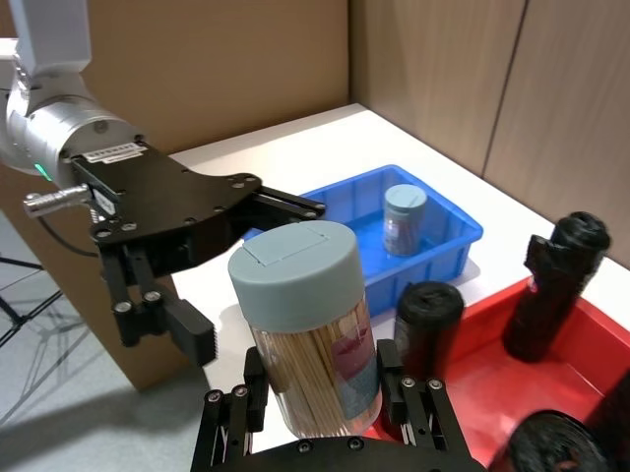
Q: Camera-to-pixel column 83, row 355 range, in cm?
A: 115.6 cm
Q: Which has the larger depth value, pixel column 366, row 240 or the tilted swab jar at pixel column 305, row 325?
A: pixel column 366, row 240
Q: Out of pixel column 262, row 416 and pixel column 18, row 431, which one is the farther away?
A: pixel column 18, row 431
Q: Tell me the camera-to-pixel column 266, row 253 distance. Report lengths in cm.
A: 13.6 cm
